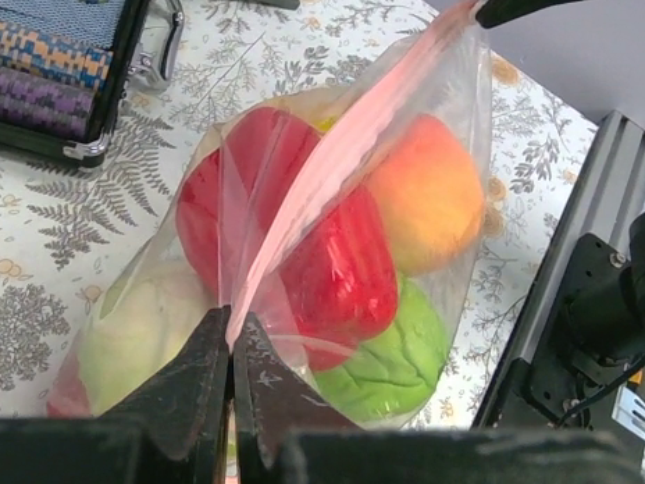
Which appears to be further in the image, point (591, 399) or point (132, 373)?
point (591, 399)

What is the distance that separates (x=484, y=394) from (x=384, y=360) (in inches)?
10.40

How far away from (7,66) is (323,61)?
0.972 ft

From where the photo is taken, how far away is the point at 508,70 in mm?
702

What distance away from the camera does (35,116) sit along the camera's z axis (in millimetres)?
390

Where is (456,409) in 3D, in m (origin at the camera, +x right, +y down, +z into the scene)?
(0.097, 0.124, 0.457)

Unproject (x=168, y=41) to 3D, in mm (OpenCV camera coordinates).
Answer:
(-136, -177, 514)

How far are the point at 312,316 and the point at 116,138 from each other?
316 millimetres

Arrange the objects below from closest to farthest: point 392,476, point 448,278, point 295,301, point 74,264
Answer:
point 392,476, point 295,301, point 448,278, point 74,264

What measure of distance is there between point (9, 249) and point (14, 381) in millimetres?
91

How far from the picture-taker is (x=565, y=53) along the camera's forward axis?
0.73m

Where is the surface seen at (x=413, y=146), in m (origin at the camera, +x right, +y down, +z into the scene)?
(0.039, -0.042, 0.271)

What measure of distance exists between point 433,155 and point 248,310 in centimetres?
16.1

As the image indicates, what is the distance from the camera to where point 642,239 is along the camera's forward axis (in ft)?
1.50

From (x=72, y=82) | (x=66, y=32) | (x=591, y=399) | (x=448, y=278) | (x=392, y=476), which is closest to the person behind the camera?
(x=392, y=476)

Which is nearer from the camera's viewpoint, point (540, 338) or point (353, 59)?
point (540, 338)

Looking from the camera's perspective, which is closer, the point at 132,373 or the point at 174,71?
the point at 132,373

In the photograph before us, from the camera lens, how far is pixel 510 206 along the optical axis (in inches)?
23.26

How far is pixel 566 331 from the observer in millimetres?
518

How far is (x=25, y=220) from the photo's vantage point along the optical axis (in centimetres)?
38.9

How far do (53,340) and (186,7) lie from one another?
0.35 m

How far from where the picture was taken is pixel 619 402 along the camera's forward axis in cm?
51.9

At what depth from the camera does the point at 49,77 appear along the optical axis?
0.41m
